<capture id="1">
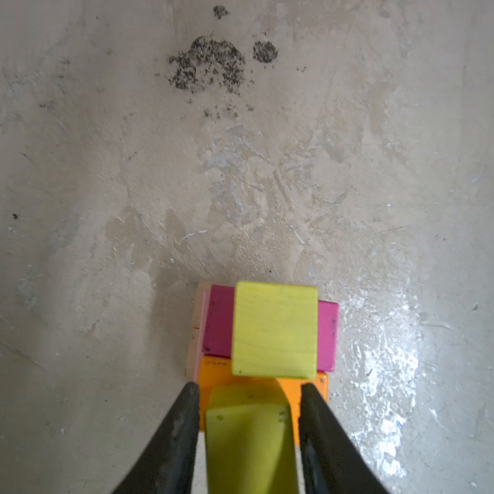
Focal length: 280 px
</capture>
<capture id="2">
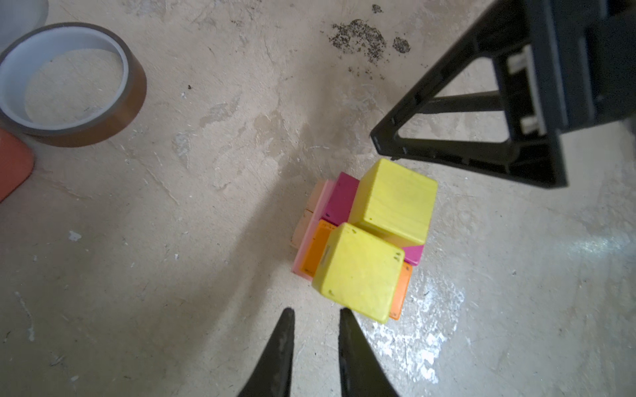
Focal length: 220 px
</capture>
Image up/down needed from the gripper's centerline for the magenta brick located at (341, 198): up
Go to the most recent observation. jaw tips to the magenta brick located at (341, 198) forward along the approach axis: 5 cm
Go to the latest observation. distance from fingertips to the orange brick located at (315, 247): 4 cm
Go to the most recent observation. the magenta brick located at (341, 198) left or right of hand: right
